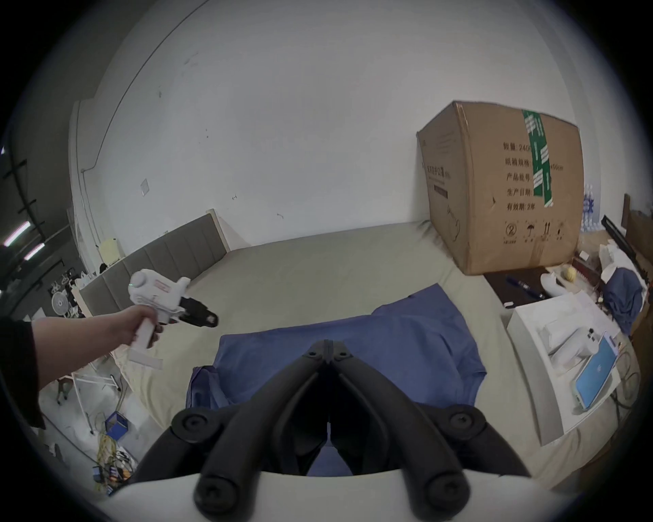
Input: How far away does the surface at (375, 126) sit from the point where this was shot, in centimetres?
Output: Approximately 84.8 centimetres.
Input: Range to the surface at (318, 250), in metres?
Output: Its depth is about 0.952 metres.
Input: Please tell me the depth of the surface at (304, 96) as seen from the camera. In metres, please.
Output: About 0.842 metres.
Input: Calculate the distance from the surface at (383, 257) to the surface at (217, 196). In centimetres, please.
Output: Somewhere around 131.4 centimetres.
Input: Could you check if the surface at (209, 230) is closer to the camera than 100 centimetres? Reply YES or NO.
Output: NO
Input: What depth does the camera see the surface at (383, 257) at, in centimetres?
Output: Close to 72.8 centimetres.
